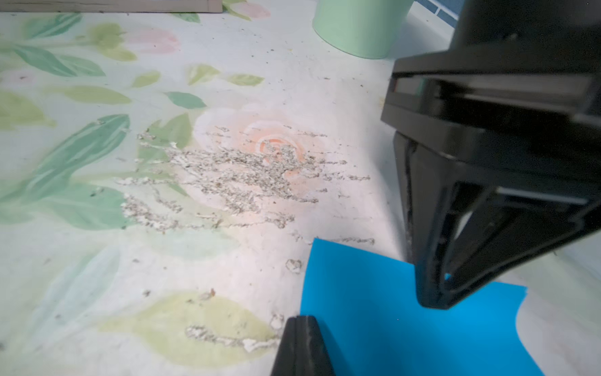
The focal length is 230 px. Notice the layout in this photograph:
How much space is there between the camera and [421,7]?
467 millimetres

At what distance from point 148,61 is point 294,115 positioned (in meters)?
0.115

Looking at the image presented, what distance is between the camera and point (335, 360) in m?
0.093

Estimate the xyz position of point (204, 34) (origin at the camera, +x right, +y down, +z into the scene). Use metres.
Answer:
(-0.089, -0.131, 0.211)

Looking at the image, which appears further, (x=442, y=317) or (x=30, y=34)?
(x=30, y=34)

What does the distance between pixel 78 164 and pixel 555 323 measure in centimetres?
27.7

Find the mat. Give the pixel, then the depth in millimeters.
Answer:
[72,266], 91 millimeters

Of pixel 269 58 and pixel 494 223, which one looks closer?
pixel 494 223

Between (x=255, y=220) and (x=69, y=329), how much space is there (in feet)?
0.264

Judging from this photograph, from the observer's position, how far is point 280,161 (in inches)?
5.87

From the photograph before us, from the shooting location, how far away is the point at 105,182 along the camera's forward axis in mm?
113

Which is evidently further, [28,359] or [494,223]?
[494,223]

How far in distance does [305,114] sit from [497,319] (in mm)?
166

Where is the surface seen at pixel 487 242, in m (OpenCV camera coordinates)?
(0.083, 0.022, 0.102)

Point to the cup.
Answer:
[354, 27]

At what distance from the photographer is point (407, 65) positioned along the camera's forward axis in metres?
0.107

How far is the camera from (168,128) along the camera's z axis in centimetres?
14.1

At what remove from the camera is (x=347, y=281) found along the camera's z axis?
11.2cm

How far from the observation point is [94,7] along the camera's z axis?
19.1 centimetres
